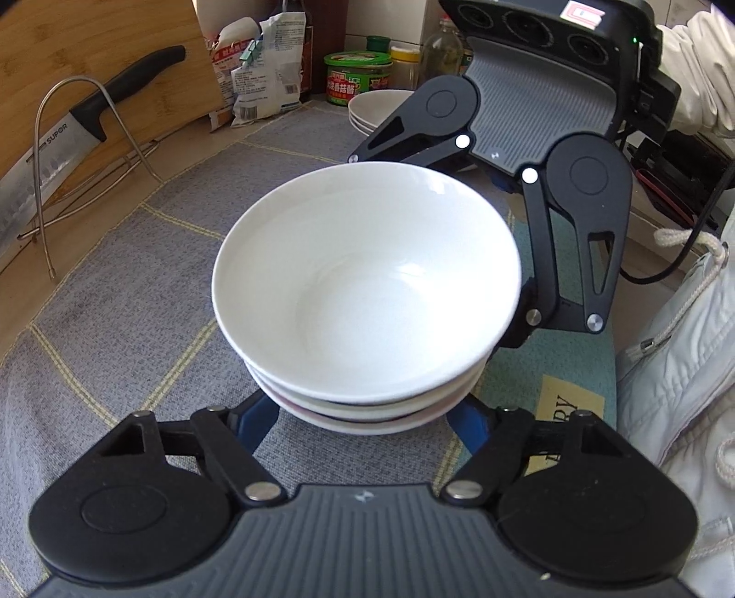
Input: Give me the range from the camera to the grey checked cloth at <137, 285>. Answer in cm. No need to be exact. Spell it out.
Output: twenty-one centimetres
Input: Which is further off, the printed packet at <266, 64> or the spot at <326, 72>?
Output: the spot at <326, 72>
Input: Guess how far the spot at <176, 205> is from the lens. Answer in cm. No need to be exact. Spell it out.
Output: twenty-seven centimetres
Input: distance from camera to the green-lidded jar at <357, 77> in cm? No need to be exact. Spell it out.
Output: forty-one centimetres
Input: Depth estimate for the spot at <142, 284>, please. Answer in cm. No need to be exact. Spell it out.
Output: twenty-one centimetres
